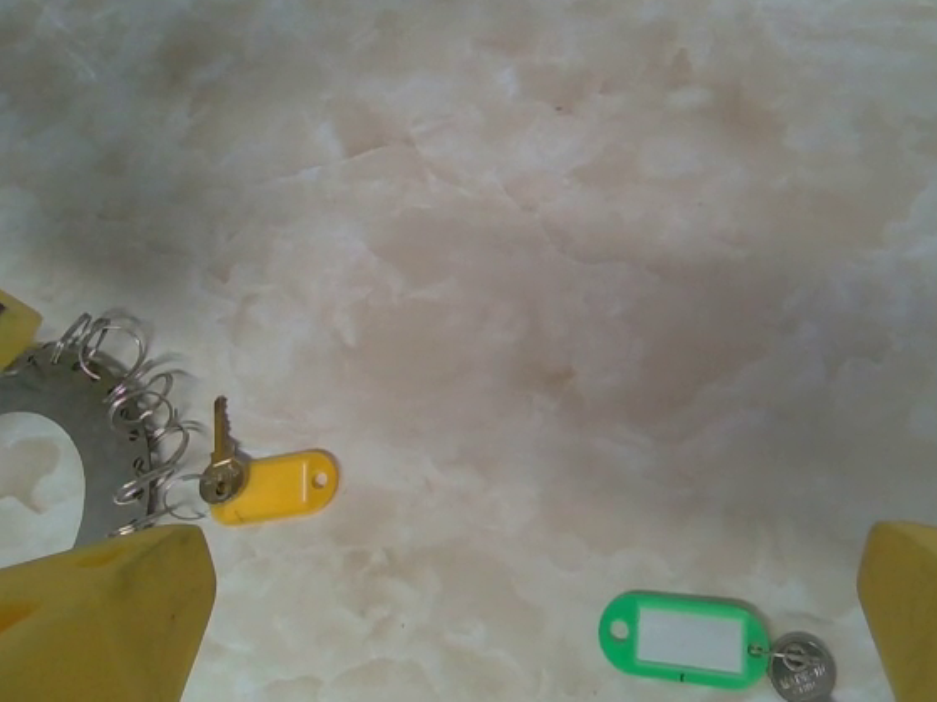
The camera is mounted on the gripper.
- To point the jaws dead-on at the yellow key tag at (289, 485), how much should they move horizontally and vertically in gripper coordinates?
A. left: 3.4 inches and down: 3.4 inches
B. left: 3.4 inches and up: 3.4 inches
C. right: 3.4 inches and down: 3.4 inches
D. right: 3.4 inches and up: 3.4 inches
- A
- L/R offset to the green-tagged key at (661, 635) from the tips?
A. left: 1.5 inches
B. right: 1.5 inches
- B
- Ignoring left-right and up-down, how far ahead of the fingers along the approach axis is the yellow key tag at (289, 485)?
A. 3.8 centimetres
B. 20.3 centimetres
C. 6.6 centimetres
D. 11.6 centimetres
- D
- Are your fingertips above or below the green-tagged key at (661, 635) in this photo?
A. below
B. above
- B
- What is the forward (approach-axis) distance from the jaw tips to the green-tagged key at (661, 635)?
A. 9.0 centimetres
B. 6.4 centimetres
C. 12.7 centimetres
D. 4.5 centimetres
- B
